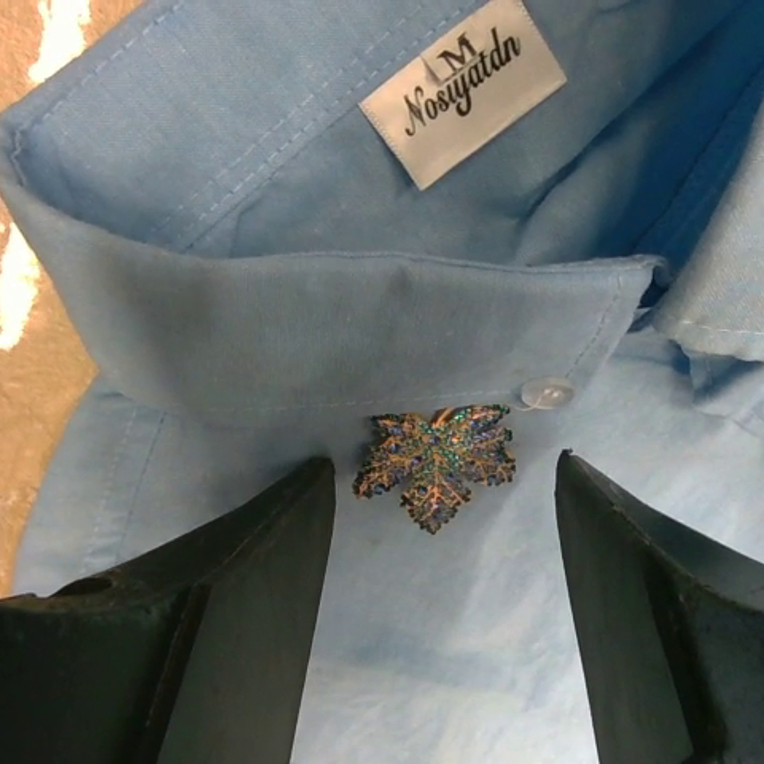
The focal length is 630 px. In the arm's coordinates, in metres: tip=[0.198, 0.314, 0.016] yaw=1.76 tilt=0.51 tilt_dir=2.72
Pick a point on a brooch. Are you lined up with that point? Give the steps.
Brooch: pixel (452, 449)
Going straight down, the gripper lands at: (438, 465)
Gap right in the image ≈ 0.003 m
Gap up in the image ≈ 0.005 m
Image right, in the arm's axes = (cos(yaw), sin(yaw)) = (cos(1.76), sin(1.76)) = (-0.188, 0.982)
Image up, in the arm's axes = (-sin(yaw), cos(yaw)) = (-0.982, -0.188)
Move = gap right * image right + gap up * image up = 0.003 * (-0.188, 0.982) + 0.005 * (-0.982, -0.188) = (-0.005, 0.002) m
New position = tip + move = (0.198, 0.314) + (-0.005, 0.002) = (0.193, 0.316) m
Length of the move = sqrt((-0.005)^2 + 0.002^2) = 0.005 m
Lined up (within 0.02 m)? 0.005 < 0.02, so yes
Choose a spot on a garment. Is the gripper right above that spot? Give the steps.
Garment: pixel (721, 279)
Going straight down, the gripper lands at: (438, 465)
Gap right in the image ≈ 0.032 m
Gap up in the image ≈ 0.056 m
Image right, in the arm's axes = (cos(yaw), sin(yaw)) = (cos(1.76), sin(1.76)) = (-0.188, 0.982)
Image up, in the arm's axes = (-sin(yaw), cos(yaw)) = (-0.982, -0.188)
Move = gap right * image right + gap up * image up = 0.032 * (-0.188, 0.982) + 0.056 * (-0.982, -0.188) = (-0.061, 0.021) m
New position = tip + move = (0.198, 0.314) + (-0.061, 0.021) = (0.137, 0.335) m
Length of the move = sqrt((-0.061)^2 + 0.021^2) = 0.065 m
Lined up (within 0.02 m)? 0.065 >= 0.02, so no
